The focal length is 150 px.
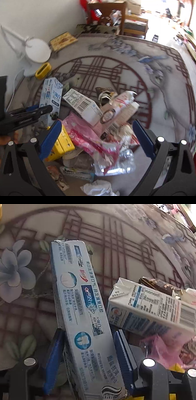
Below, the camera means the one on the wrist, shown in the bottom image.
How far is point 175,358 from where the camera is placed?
0.565ft

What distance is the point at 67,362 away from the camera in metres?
0.12

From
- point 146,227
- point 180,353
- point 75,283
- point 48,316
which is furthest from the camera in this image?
point 146,227

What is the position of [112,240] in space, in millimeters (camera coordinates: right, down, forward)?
(28, -116, 272)

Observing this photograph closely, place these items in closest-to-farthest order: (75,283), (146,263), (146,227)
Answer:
(75,283), (146,263), (146,227)

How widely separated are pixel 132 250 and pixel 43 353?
0.26m

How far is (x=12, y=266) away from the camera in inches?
6.84

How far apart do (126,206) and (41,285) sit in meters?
0.34

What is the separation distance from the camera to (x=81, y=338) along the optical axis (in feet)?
0.35

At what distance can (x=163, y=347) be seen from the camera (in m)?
0.16

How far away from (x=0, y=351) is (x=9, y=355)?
11 mm

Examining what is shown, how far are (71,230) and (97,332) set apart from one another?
7.76 inches

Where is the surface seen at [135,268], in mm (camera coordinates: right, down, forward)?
(69, -61, 270)

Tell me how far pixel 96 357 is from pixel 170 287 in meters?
0.17

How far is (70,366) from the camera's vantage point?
4.39 inches

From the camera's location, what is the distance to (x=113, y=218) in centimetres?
30.7

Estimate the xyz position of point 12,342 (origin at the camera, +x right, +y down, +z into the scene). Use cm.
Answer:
(-9.3, 4.5, 14.5)

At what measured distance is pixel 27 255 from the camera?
189 millimetres

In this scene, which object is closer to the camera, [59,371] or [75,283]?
[75,283]

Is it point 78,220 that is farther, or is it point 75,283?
point 78,220

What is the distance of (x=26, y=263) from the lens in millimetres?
184

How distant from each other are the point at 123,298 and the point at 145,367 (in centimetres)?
9.8

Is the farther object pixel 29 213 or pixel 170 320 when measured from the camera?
pixel 29 213
